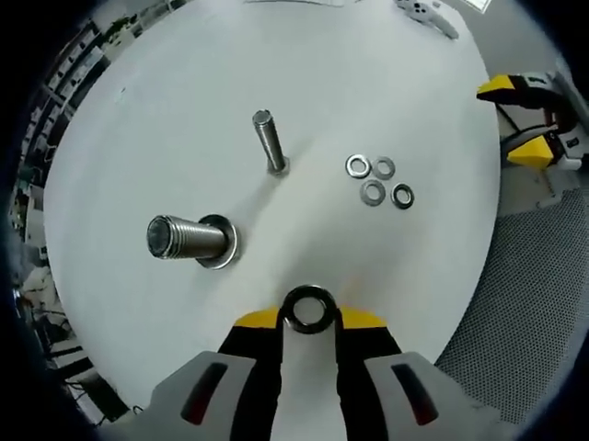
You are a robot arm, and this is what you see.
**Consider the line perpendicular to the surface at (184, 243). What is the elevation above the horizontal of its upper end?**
0°.

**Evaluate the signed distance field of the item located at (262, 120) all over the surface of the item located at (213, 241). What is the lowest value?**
4.4 cm.

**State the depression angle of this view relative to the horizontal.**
81°.

